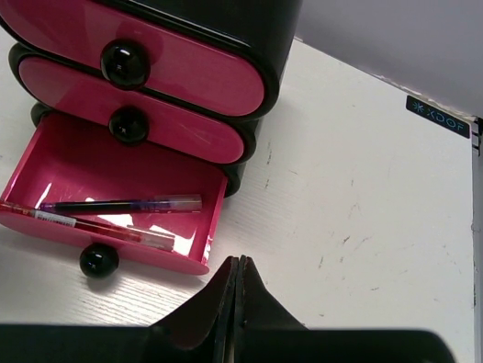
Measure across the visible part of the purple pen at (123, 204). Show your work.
True size: about 14.1 cm
Edges: (39, 207), (201, 203)
Size in pixels = sqrt((201 - 39)^2 + (207 - 203)^2) = 162 px
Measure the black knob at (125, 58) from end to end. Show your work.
True size: about 2.9 cm
Edges: (125, 40), (125, 89)
Size in pixels = 89 - 40 = 49 px
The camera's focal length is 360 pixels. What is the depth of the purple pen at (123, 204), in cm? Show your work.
Depth = focal length * true size / size in pixels = 360 * 14.1 / 162 = 31.3 cm
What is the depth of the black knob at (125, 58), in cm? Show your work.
Depth = focal length * true size / size in pixels = 360 * 2.9 / 49 = 21.3 cm
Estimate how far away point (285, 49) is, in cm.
24.9
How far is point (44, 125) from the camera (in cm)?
31.2
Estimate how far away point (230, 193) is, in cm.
35.2
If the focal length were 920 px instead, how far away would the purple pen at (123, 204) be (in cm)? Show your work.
Depth = focal length * true size / size in pixels = 920 * 14.1 / 162 = 80.1 cm
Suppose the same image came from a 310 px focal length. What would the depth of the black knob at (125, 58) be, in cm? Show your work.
Depth = focal length * true size / size in pixels = 310 * 2.9 / 49 = 18.3 cm
